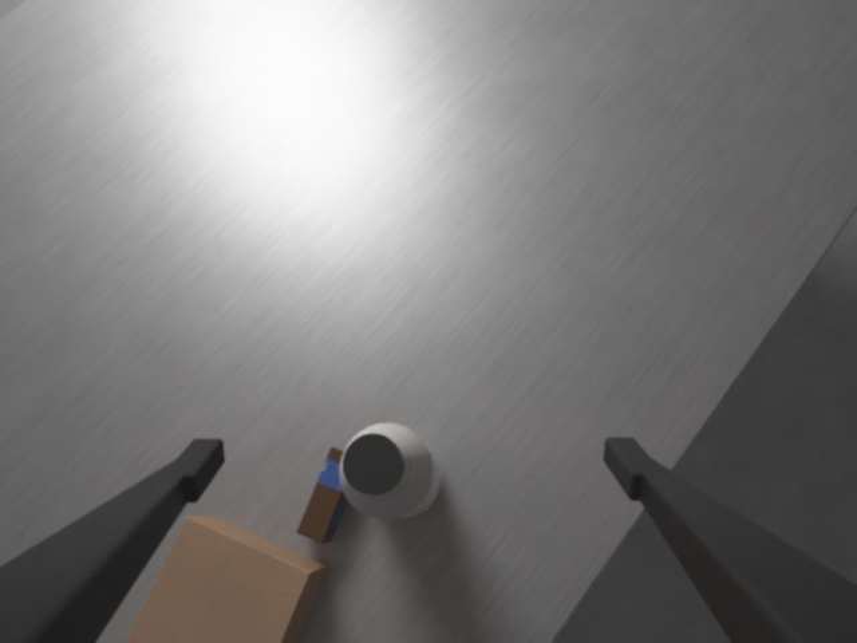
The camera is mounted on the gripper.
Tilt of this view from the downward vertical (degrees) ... 20
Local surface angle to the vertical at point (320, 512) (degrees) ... 90
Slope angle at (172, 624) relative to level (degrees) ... 0
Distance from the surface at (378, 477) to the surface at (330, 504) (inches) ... 5
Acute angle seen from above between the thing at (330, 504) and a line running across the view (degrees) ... 70
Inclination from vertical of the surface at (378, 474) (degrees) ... 90
